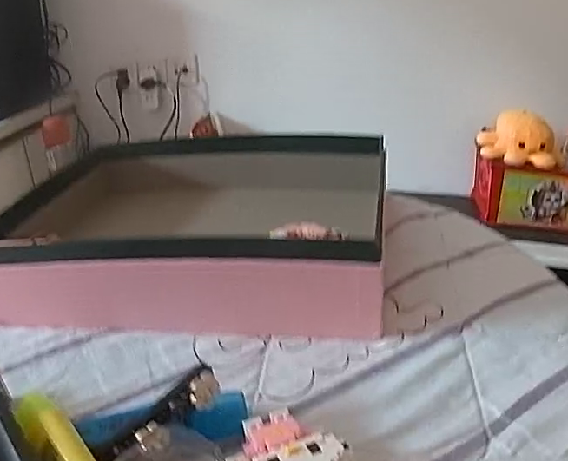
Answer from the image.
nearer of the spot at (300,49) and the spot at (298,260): spot at (298,260)
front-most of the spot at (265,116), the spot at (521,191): spot at (521,191)
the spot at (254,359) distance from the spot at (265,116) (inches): 48.2
